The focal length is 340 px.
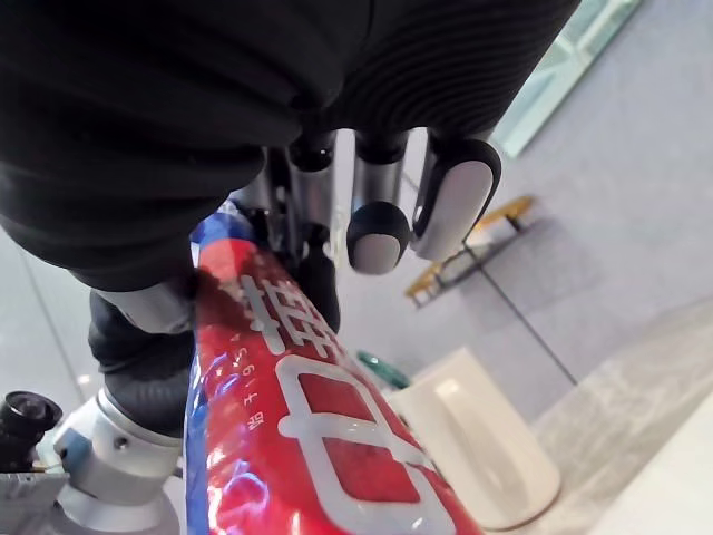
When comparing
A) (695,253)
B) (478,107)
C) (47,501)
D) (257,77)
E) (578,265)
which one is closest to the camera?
(257,77)

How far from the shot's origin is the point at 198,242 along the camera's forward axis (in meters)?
0.147

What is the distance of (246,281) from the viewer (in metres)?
0.100

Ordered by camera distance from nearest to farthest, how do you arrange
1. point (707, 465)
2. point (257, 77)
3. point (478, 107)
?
1. point (257, 77)
2. point (478, 107)
3. point (707, 465)

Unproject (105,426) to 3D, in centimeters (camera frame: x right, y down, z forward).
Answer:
(-12.3, 7.4, 16.9)

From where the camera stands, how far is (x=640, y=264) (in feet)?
1.415

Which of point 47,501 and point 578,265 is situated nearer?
point 47,501

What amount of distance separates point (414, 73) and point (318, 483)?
0.077m

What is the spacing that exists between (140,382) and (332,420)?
154mm

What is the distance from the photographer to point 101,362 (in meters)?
0.174

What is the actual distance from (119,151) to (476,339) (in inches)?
32.28

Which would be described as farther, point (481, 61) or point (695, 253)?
point (695, 253)

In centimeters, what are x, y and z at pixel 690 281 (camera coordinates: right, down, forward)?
(40.2, 0.2, 39.4)

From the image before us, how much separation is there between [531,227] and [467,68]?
21.48 inches

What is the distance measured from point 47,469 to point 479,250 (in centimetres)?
60.0

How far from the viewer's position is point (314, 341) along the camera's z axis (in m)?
0.085

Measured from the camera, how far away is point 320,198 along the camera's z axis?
0.460 ft

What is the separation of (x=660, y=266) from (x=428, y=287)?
449 millimetres

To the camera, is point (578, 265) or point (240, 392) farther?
point (578, 265)

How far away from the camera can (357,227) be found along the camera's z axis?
4.87 inches

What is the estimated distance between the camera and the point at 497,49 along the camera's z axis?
0.202ft

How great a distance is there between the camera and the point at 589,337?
53.3 centimetres

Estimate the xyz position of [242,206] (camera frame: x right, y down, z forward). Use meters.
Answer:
(-0.048, -0.033, 0.151)
